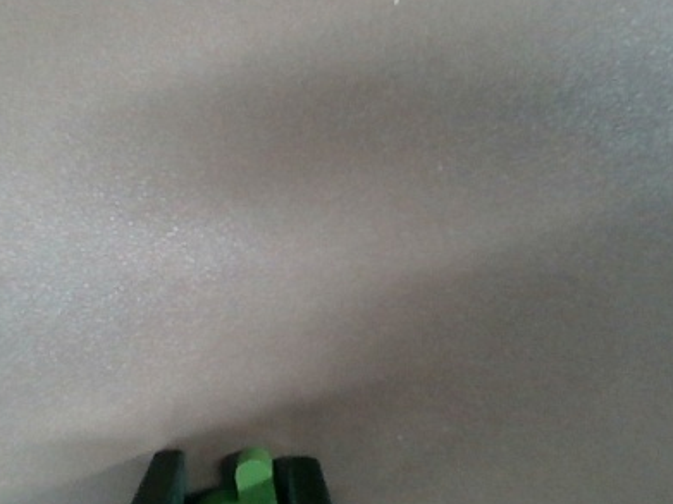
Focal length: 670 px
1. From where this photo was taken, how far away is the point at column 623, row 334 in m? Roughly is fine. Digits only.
0.16
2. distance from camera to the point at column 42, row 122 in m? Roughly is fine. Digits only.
0.14
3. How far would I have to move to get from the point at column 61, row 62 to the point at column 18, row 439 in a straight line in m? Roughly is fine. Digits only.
0.09
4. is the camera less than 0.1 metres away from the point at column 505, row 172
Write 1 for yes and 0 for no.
0
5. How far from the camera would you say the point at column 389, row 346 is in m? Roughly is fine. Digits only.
0.15
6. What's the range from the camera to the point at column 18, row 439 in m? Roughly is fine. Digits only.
0.15
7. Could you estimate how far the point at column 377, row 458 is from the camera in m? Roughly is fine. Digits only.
0.16
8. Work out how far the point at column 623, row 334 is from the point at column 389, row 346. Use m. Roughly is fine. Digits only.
0.05
